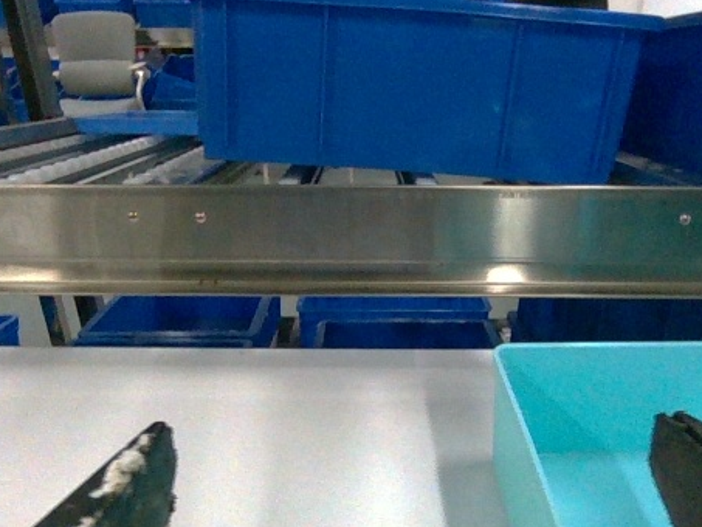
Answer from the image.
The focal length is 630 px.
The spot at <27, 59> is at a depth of 1139 mm.
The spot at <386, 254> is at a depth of 535 mm.
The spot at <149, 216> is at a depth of 519 mm.
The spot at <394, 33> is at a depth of 613 mm.
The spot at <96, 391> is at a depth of 557 mm.
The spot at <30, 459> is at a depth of 478 mm.
